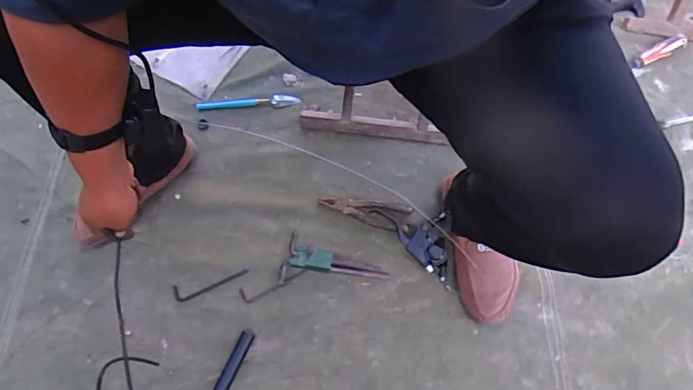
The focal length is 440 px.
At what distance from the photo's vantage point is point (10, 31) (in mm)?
341

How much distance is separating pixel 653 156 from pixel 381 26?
0.249 m

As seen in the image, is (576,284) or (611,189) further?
(576,284)

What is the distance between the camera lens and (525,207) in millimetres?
423

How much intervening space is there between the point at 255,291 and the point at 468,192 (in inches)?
14.72

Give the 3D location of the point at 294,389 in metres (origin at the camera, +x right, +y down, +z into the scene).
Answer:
(-0.079, 0.287, 0.664)

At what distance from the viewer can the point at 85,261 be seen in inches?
28.71

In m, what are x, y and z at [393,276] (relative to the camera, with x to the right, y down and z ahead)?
(0.079, 0.137, 0.764)

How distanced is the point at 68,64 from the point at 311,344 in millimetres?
515

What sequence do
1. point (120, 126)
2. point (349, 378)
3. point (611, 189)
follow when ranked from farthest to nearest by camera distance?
point (349, 378) → point (120, 126) → point (611, 189)

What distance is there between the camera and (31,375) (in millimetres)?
665

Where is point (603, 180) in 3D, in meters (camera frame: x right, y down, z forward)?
(0.217, -0.013, 0.387)

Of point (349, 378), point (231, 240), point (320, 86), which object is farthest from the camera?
point (320, 86)

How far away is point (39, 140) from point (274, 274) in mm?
518

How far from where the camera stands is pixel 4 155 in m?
0.784

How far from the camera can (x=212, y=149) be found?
2.759ft

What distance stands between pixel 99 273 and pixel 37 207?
0.587 feet

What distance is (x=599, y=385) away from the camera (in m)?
0.706

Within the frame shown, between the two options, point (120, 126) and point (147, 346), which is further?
point (147, 346)

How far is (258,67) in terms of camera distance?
91.2cm

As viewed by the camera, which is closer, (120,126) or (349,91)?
(120,126)

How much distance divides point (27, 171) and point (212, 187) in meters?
0.339

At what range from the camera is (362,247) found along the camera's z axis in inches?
30.68
